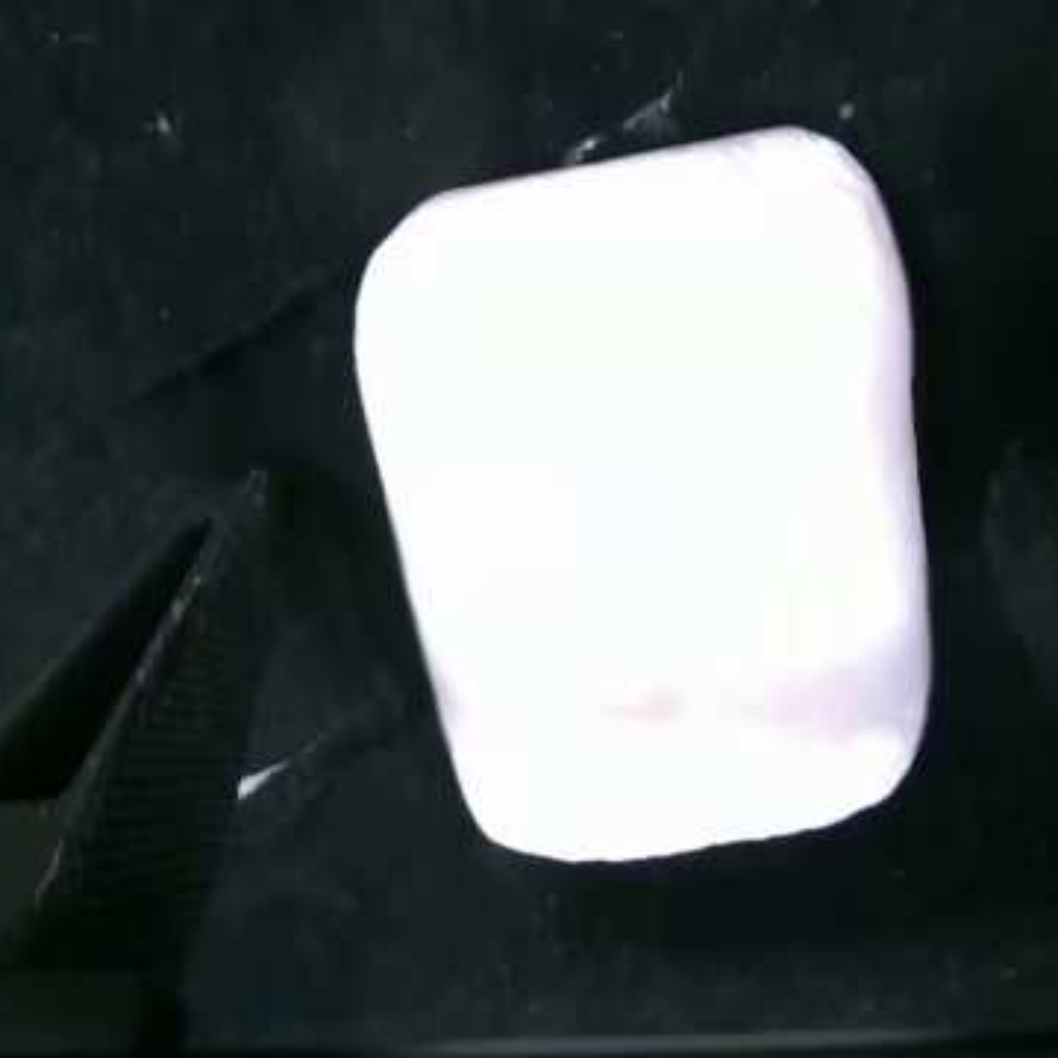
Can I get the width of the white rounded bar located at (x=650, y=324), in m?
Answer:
0.059 meters
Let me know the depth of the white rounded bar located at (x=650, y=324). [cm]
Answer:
9.9 centimeters
